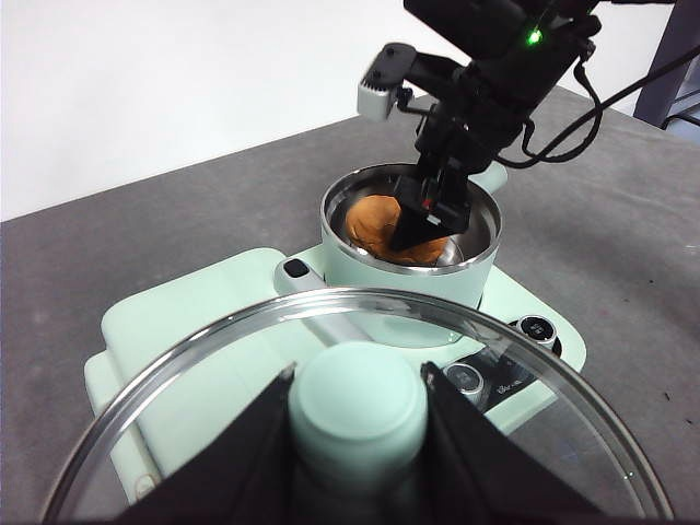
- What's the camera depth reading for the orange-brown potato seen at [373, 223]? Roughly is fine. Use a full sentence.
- From where the picture was taken, the orange-brown potato seen at [373, 223] is about 44 cm away.
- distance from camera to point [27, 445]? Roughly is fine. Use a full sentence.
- The photo places point [27, 445] at a depth of 41 cm.
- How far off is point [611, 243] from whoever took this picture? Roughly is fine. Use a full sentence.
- From the lens, point [611, 243] is about 63 cm away.
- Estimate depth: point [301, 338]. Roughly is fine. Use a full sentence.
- Judging by eye, point [301, 338] is 38 cm from the camera.
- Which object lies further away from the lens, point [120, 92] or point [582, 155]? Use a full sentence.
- As for point [120, 92] and point [582, 155], the farther away is point [582, 155].
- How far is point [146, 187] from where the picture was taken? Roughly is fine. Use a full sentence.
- Judging by eye, point [146, 187] is 70 cm from the camera.
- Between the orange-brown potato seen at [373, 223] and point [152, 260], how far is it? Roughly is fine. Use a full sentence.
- The straight-line distance between point [152, 260] and the orange-brown potato seen at [373, 223] is 29 cm.
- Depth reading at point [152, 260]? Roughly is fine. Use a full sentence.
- The range from the camera to point [152, 260] is 58 cm.
